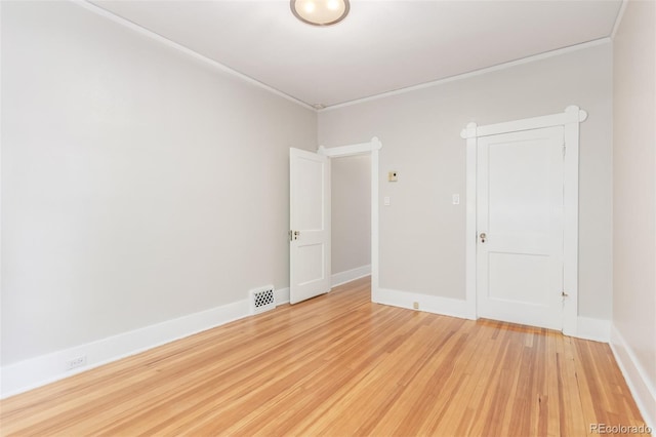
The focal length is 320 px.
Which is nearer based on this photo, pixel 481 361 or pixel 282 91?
pixel 481 361

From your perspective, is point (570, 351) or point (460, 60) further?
point (460, 60)

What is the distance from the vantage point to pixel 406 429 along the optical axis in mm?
1743

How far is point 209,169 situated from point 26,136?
1.43 metres

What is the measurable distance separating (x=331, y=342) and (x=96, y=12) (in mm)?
3364

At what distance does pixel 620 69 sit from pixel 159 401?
4262 mm

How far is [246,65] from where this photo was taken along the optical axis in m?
3.45

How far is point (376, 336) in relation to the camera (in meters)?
3.09

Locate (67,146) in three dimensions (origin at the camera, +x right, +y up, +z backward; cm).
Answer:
(-193, 53, -236)

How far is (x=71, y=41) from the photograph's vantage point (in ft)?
7.82

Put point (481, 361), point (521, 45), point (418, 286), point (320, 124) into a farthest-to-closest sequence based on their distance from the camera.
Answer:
point (320, 124), point (418, 286), point (521, 45), point (481, 361)

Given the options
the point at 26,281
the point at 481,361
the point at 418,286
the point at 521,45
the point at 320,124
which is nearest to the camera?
the point at 26,281

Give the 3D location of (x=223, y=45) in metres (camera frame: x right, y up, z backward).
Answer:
(-1.00, 1.65, -3.05)

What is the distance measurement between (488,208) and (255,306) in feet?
9.47

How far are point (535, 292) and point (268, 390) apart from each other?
2816mm

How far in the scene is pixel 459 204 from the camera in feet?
12.1

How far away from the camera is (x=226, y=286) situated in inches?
138

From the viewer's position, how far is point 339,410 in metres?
1.92

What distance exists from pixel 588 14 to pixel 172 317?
442 cm

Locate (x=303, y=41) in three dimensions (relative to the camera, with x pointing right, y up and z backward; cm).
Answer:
(-22, 164, -296)

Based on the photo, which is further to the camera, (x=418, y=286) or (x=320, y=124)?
(x=320, y=124)

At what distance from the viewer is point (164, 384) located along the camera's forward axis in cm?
224

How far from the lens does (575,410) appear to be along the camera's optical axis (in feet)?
6.23
